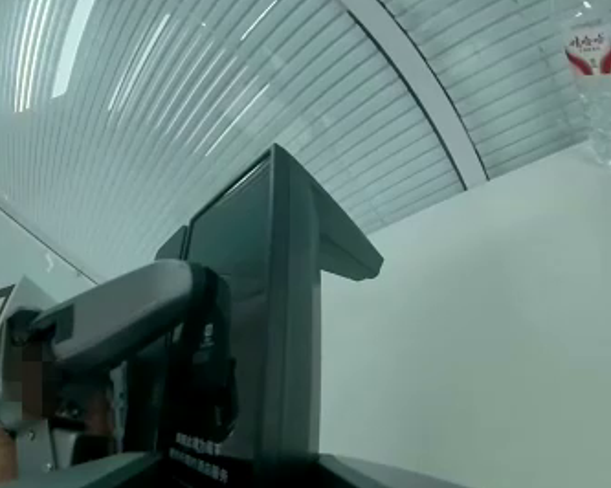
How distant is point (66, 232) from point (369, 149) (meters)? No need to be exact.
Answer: Somewhere around 0.91 meters.
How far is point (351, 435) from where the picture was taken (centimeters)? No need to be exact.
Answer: I'd estimate 24 centimeters.
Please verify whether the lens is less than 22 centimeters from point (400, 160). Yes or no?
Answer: no
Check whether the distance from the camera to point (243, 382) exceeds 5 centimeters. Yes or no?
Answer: yes
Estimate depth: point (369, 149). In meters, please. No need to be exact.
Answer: 0.47 meters or so.
